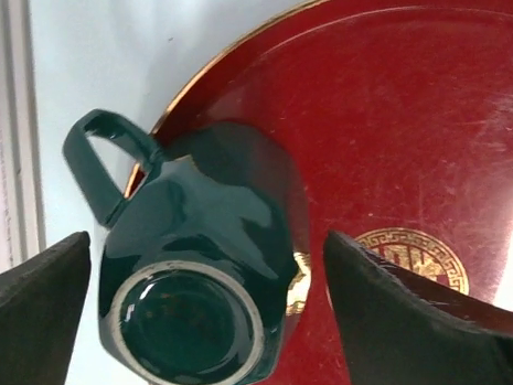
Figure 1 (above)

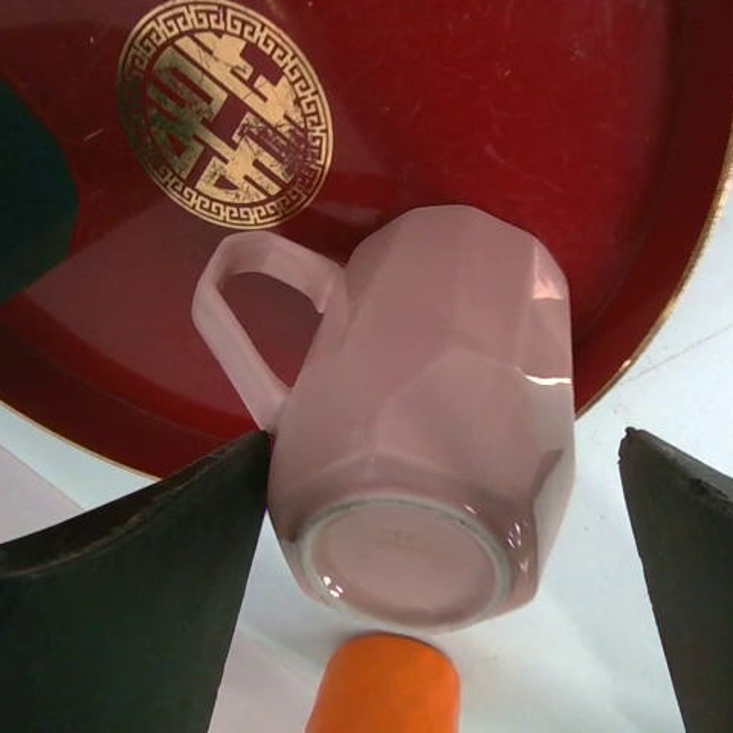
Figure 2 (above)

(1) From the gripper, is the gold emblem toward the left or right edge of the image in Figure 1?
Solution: right
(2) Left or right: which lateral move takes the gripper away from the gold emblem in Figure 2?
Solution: right
